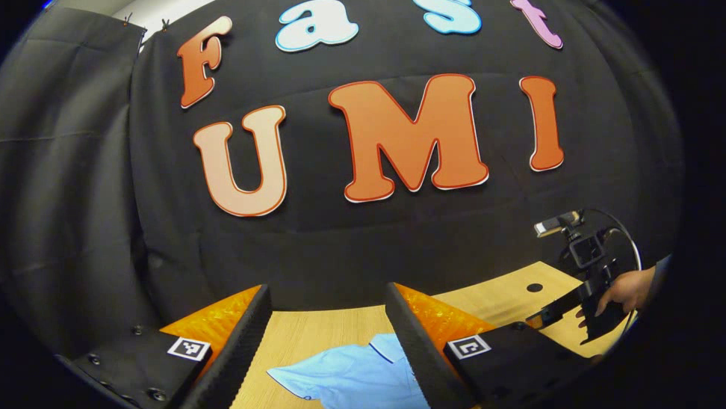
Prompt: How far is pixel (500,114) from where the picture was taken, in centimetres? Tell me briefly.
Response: Somewhere near 52.2cm.

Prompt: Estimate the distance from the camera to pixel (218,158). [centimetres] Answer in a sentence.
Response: The depth is 57.3cm.

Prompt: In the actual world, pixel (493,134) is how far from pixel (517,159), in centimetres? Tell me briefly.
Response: 10.9cm

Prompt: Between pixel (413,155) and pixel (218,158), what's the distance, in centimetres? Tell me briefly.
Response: Around 53.0cm.

